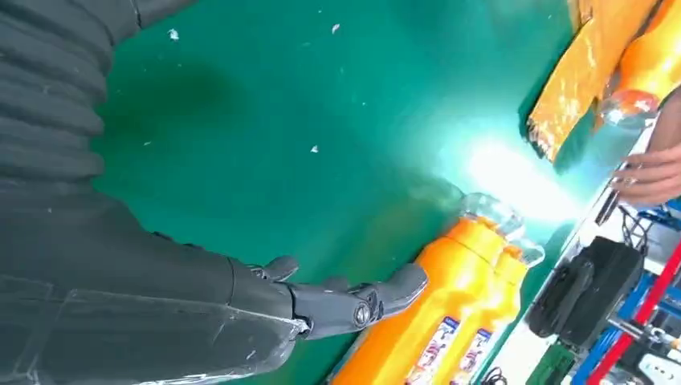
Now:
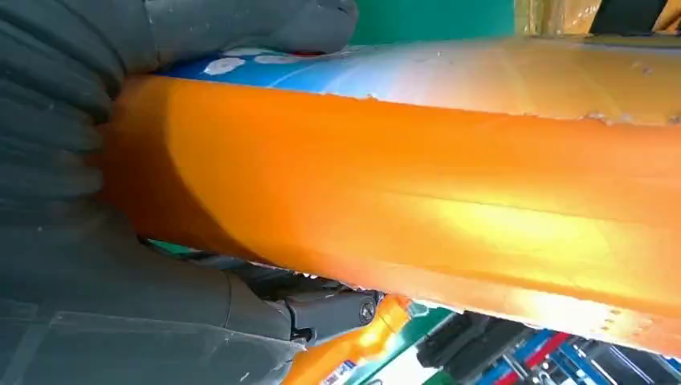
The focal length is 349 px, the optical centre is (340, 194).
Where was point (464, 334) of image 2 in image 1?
[571, 291]
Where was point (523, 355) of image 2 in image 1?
[628, 314]
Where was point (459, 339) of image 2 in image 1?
[569, 297]
